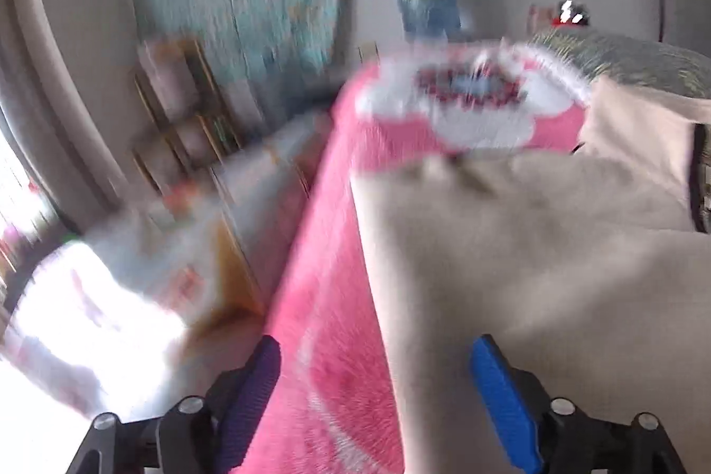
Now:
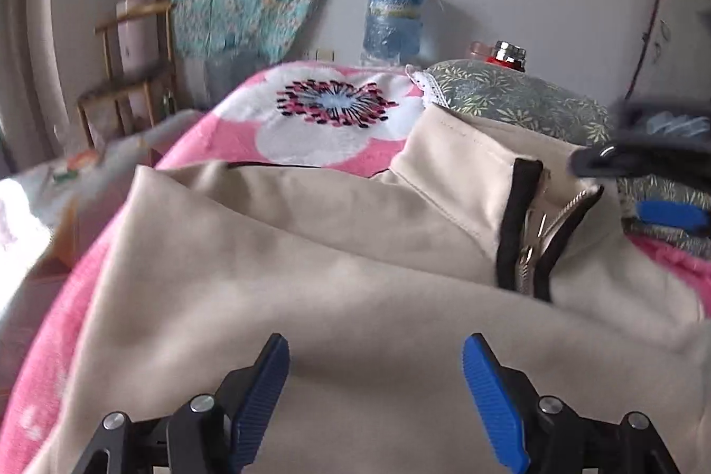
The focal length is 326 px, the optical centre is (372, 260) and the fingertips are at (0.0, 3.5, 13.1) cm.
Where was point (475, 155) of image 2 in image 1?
[652, 122]
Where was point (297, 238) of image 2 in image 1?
[567, 217]
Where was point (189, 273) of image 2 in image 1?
[496, 277]
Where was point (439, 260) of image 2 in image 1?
[662, 217]
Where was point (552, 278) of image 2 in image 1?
out of view
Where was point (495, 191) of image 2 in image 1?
[677, 151]
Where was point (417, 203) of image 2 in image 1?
[626, 170]
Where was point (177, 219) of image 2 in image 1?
[453, 221]
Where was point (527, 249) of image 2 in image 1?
[703, 196]
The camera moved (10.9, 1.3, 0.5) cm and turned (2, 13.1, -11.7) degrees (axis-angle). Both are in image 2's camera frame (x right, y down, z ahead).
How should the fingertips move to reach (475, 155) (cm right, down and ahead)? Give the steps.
In image 1: (652, 122)
Lens distortion: too large to triangulate
Depth ~ 19.0 cm
Right of the camera ~ 6.4 cm
Down from the camera ~ -6.6 cm
From the fingertips = (right, down, depth) - fingertips = (6.4, -6.6, 19.0) - (0.0, 3.5, 13.1) = (6.4, -10.1, 5.9) cm
Between the fingers? no
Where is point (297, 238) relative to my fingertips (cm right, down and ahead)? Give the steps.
In image 1: (567, 217)
Lens distortion: too large to triangulate
Depth ~ 16.9 cm
Right of the camera = (x - centre x) * depth / focal length = (297 - 372) * 16.9 / 326 = -3.9 cm
Down from the camera = (y - centre y) * depth / focal length = (238 - 260) * 16.9 / 326 = -1.1 cm
From the fingertips = (right, down, depth) - fingertips = (-3.9, -1.1, 16.9) - (0.0, 3.5, 13.1) = (-3.9, -4.6, 3.8) cm
Between the fingers? no
